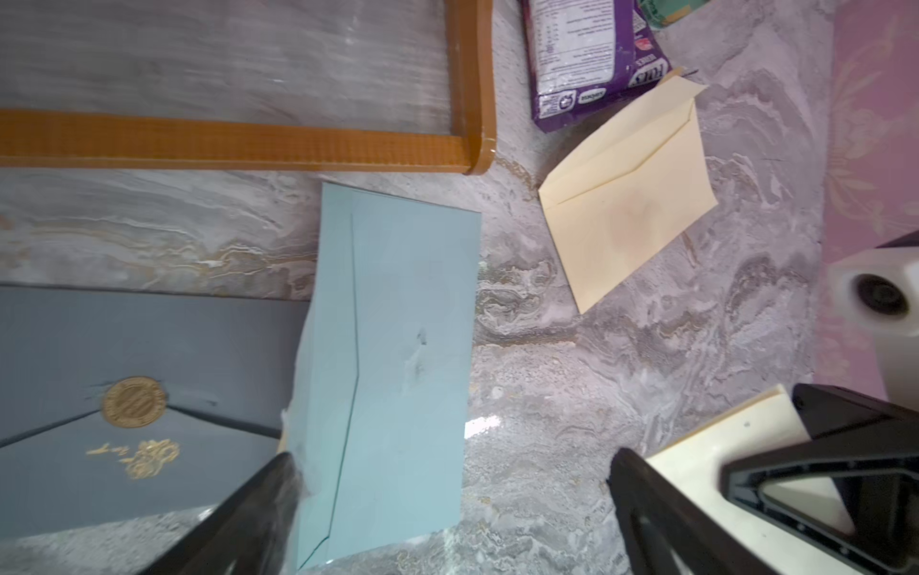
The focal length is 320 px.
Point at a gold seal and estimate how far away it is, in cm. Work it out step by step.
Pixel: (135, 398)
Endpoints: (133, 376), (133, 427)
Apparent size = 427 - 376 = 51 px
Actual size ≈ 2.4 cm
Distance = focal length * actual size / apparent size = 320 * 2.4 / 51 = 15.1 cm
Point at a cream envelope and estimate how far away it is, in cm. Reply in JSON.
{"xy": [627, 192], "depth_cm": 30.1}
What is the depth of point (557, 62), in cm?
23.4
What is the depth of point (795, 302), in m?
0.458
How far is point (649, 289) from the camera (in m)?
0.326
